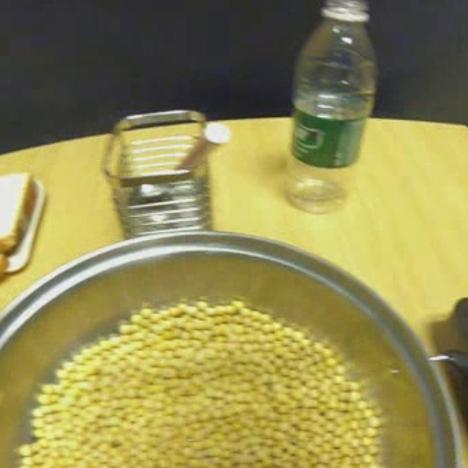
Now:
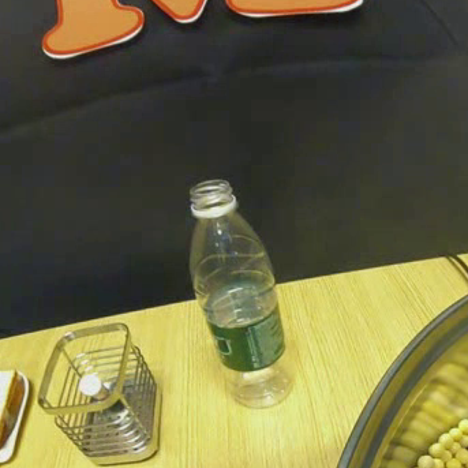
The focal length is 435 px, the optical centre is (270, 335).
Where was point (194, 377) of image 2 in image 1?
[242, 181]
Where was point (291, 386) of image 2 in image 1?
[346, 198]
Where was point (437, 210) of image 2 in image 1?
[463, 92]
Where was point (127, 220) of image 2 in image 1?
[170, 45]
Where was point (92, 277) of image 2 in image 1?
[111, 102]
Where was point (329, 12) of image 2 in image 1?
out of view
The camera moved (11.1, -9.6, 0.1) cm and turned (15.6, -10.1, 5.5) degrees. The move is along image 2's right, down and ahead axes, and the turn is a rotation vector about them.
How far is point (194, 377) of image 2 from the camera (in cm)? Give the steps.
Same point in image 1: (242, 181)
Lens distortion: too large to triangulate
Estimated depth ≈ 42.8 cm
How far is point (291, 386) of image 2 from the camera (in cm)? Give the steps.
Same point in image 1: (346, 198)
Lens distortion: too large to triangulate
Estimated depth ≈ 38.8 cm
